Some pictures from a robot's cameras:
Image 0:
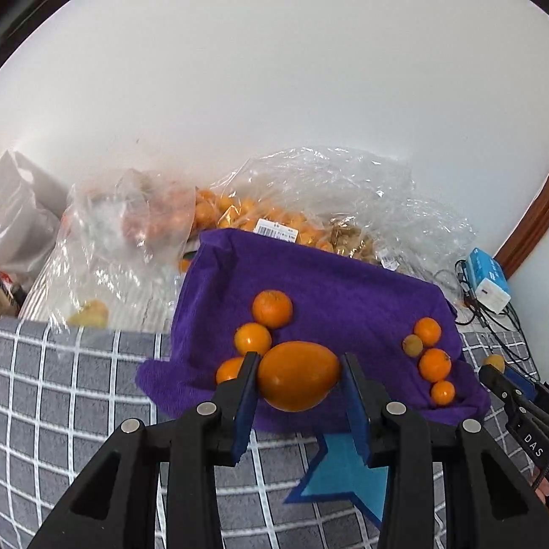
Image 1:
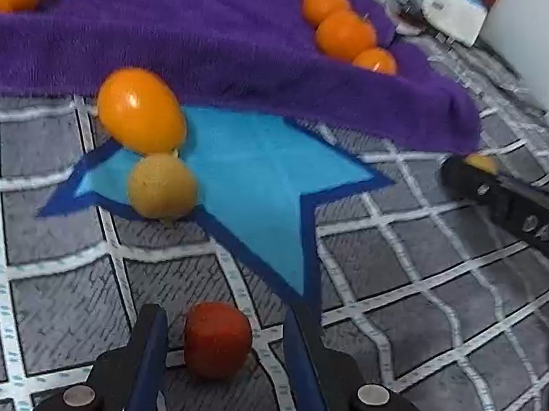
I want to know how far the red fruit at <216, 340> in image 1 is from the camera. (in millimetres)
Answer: 113
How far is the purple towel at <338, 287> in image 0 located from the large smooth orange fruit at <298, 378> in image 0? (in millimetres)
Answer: 250
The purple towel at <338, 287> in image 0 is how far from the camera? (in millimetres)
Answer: 342
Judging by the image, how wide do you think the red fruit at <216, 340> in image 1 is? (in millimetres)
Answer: 20
